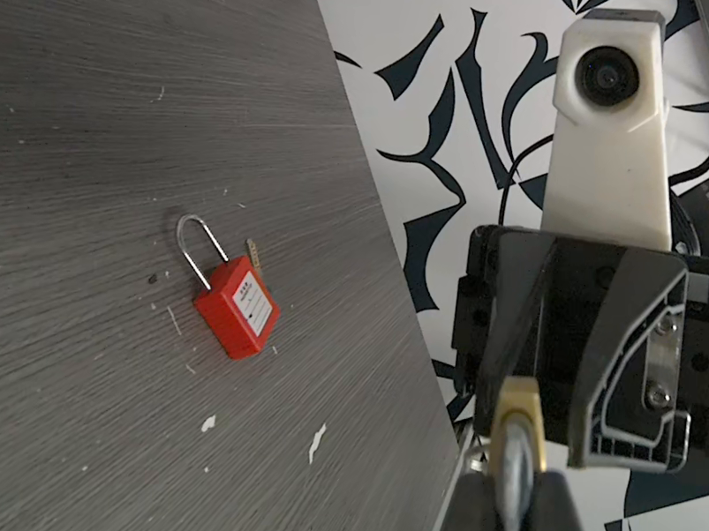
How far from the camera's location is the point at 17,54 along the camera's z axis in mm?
321

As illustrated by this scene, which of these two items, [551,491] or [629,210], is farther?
[629,210]

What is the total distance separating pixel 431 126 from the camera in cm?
74.6

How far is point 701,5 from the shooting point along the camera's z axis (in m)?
0.585

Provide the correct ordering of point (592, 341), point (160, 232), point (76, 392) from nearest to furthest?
1. point (592, 341)
2. point (76, 392)
3. point (160, 232)

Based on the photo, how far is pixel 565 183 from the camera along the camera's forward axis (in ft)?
0.680

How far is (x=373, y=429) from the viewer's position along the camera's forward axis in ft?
1.823

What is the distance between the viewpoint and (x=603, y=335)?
0.513 ft

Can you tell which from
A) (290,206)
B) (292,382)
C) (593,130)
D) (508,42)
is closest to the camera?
(593,130)

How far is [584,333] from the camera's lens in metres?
0.201

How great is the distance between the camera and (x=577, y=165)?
20.1 centimetres

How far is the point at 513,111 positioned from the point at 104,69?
0.480 metres

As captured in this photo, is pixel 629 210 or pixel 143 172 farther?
pixel 143 172

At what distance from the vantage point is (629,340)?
16.3cm

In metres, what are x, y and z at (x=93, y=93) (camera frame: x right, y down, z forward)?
(-0.137, -0.091, 0.359)

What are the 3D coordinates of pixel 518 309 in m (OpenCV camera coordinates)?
(0.049, 0.012, 0.172)

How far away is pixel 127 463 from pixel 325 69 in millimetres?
452

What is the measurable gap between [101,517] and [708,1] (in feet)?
2.255

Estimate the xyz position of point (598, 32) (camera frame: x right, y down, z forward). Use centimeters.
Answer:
(7.7, -7.0, 17.1)

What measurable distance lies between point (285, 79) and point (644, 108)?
44.7cm

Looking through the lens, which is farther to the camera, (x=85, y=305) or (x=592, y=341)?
(x=85, y=305)

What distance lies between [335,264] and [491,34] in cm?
34.9

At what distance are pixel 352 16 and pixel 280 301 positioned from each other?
17.13 inches
